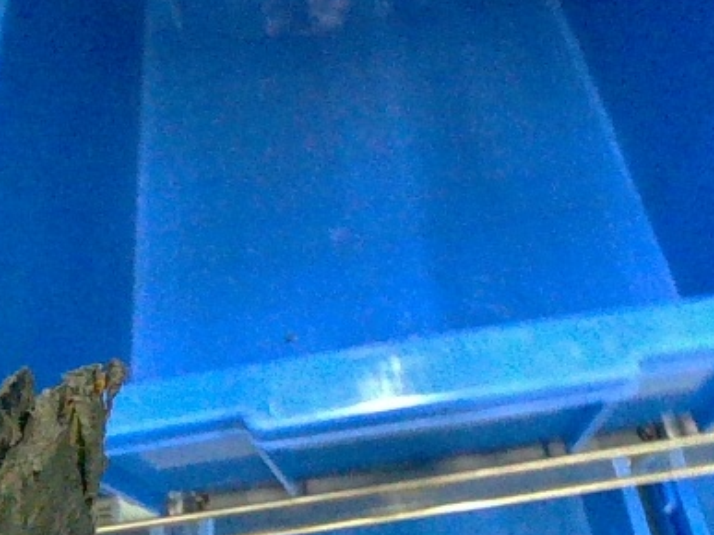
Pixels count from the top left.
Operator: What's the distance from my viewpoint to the spot at 425,384? Round it.
Robot: 21 cm
Operator: distance the spot at 452,96 and the spot at 425,384
Round it.
Robot: 32 cm
Operator: What's the depth of the spot at 320,89 in this frame? Round it.
Robot: 51 cm
Operator: Need to know if the spot at 591,427 is further from the camera than the spot at 218,285.
Robot: No
Operator: What margin of depth does the spot at 259,152 have over the spot at 213,399? Round it.
Robot: 27 cm
Operator: The spot at 452,96 is how far from the camera? Round it.
Robot: 49 cm
Operator: Checking: how far is the spot at 218,285 from the spot at 591,427? Round it.
Robot: 22 cm
